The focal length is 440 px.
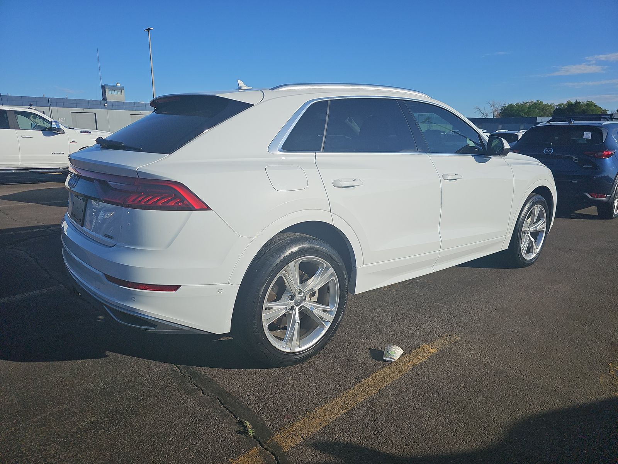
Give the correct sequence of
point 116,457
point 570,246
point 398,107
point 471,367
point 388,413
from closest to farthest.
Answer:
point 116,457 < point 388,413 < point 471,367 < point 398,107 < point 570,246

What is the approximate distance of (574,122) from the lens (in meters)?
8.02

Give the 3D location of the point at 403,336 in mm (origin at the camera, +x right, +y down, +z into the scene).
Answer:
(741, 820, 3447)

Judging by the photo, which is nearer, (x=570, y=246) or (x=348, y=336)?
(x=348, y=336)

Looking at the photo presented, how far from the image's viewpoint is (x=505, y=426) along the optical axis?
94.4 inches

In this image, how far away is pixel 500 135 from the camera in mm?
13234

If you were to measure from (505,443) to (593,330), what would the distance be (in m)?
1.89

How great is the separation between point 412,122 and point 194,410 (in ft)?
9.26

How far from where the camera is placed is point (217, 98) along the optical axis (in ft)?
9.68

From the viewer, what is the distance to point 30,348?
3.08 metres

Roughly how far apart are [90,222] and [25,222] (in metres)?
5.22

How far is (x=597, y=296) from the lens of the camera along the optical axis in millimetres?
4297

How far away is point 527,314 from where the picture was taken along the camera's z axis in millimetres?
3865

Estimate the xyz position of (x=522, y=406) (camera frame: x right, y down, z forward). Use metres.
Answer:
(1.25, 1.02, 2.56)

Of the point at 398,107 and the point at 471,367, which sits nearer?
the point at 471,367

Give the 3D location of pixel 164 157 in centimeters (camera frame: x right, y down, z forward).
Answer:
(-84, -43, 254)

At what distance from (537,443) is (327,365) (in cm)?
131

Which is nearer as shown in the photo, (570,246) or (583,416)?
(583,416)

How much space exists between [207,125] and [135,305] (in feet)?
3.82

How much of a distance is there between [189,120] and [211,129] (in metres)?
0.28

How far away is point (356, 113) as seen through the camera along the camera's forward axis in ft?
11.3

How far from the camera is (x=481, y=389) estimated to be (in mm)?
2729

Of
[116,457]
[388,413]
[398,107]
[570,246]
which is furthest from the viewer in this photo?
[570,246]
